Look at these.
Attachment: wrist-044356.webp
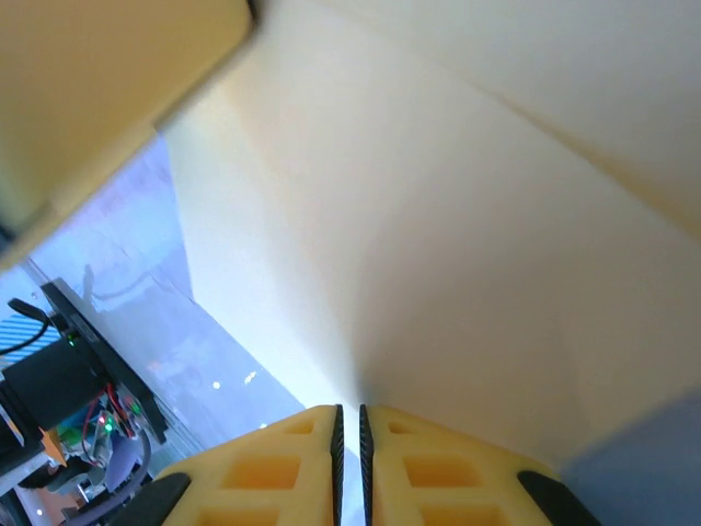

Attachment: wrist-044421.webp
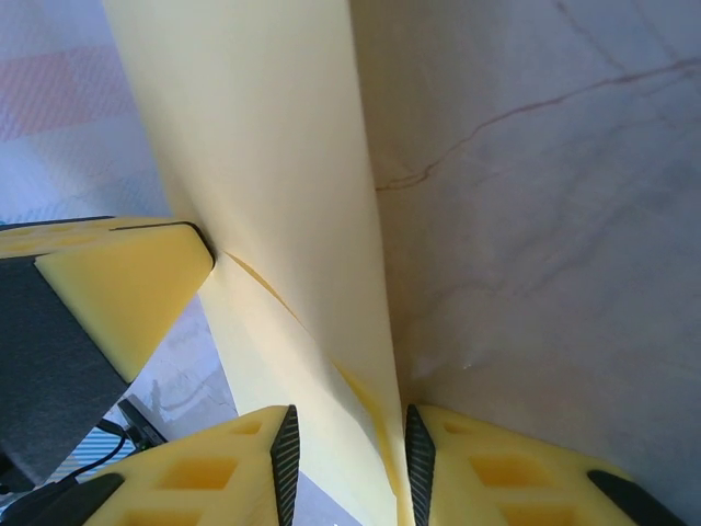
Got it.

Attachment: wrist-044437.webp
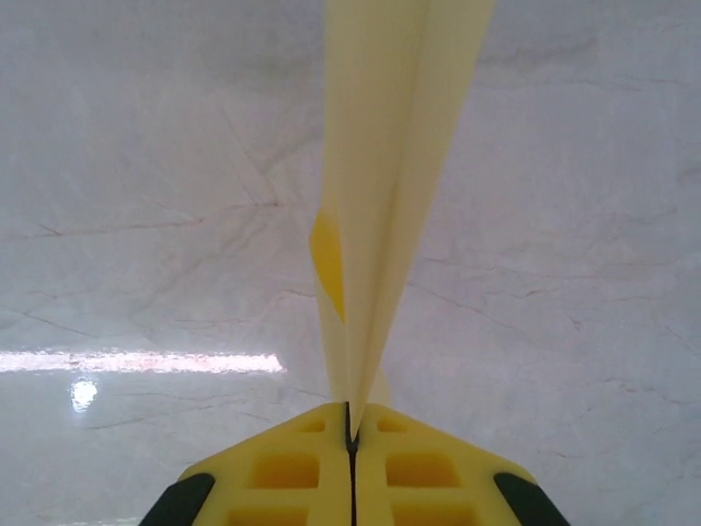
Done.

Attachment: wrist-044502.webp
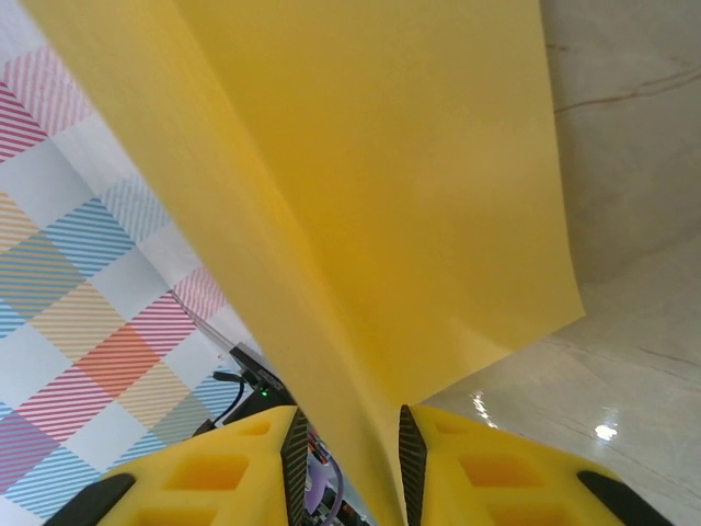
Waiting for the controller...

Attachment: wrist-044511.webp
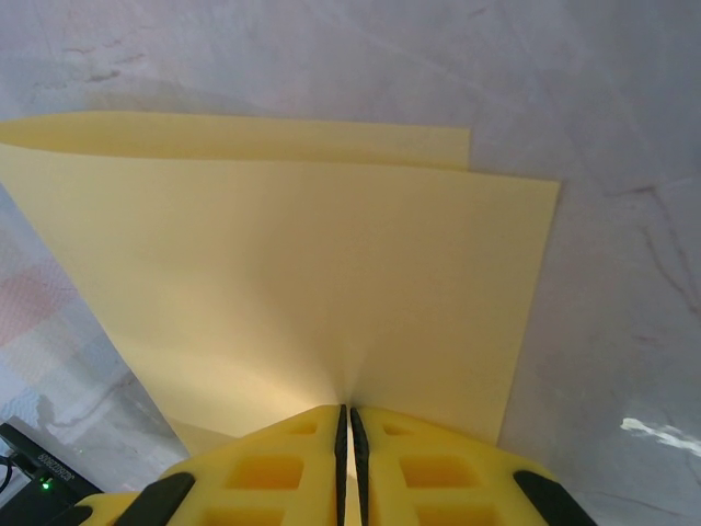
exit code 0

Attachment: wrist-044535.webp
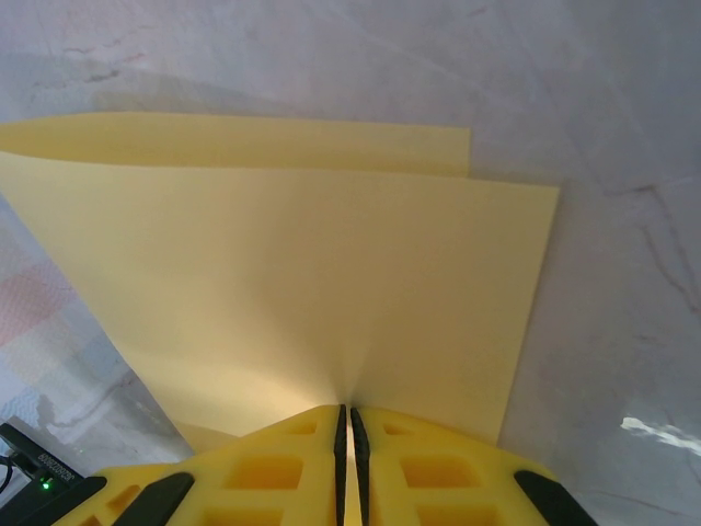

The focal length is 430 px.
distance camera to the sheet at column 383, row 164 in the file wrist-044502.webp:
8.5 centimetres
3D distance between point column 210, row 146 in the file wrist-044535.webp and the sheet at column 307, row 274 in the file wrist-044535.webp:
2.4 centimetres
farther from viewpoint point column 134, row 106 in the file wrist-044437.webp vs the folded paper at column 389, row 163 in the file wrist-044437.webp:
The folded paper at column 389, row 163 in the file wrist-044437.webp
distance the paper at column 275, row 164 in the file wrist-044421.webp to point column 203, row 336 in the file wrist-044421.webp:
11.0 centimetres
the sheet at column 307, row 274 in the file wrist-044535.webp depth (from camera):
6.9 centimetres
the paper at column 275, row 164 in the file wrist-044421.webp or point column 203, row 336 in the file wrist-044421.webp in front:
The paper at column 275, row 164 in the file wrist-044421.webp
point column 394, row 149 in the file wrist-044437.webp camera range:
22.6 centimetres
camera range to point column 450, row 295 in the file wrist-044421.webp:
7.0 centimetres
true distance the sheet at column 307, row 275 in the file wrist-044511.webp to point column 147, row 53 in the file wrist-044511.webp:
4.2 centimetres
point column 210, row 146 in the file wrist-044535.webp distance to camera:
6.4 centimetres
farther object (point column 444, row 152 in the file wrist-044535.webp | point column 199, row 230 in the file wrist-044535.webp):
Point column 199, row 230 in the file wrist-044535.webp
